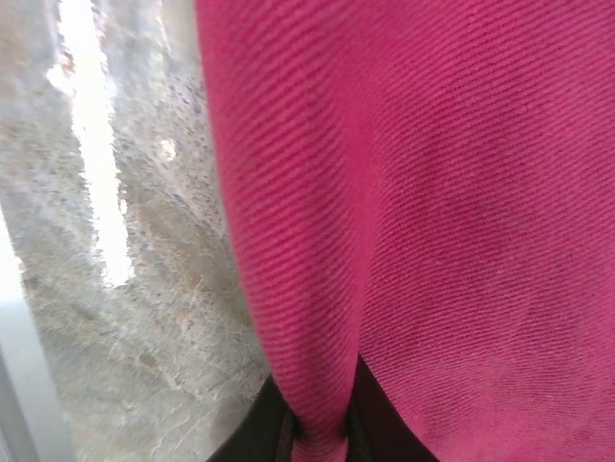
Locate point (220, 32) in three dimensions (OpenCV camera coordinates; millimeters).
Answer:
(-15, -33, 63)

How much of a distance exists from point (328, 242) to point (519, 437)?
0.343 ft

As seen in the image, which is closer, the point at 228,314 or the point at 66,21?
the point at 66,21

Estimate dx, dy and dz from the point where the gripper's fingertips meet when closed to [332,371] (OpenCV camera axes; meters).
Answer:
(0.002, -0.008, -0.021)

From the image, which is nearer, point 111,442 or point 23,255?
point 23,255

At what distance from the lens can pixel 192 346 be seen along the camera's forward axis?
0.098 metres

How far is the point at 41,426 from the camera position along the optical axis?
0.101 m

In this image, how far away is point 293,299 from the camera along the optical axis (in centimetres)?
7.1

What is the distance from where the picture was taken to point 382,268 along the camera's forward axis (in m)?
0.092

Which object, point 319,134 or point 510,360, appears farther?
point 510,360

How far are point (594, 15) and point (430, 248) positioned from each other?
0.195 ft

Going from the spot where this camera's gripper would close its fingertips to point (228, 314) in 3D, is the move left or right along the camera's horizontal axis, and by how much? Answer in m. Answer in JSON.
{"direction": "left", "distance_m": 0.023}

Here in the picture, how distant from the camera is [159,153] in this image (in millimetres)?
78

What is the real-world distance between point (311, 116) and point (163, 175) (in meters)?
0.036

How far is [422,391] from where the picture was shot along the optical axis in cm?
10.6

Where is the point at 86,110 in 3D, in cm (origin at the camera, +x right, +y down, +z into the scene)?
(-4.4, -2.4, 7.3)

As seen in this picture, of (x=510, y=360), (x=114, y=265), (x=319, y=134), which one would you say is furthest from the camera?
(x=510, y=360)

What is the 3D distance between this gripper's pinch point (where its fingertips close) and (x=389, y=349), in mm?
20

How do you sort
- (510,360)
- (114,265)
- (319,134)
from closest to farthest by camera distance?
1. (319,134)
2. (114,265)
3. (510,360)

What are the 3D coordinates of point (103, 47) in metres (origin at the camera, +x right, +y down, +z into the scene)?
(-0.039, -0.034, 0.069)

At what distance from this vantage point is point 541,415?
0.118 metres

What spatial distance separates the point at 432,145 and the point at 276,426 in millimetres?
65

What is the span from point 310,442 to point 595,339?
0.090 metres

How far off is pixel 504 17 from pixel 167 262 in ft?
0.294

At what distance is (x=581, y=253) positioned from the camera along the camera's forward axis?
0.098 m

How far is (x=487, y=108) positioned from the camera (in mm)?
83

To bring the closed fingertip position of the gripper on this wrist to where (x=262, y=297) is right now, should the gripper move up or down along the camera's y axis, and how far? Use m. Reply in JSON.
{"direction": "up", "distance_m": 0.022}
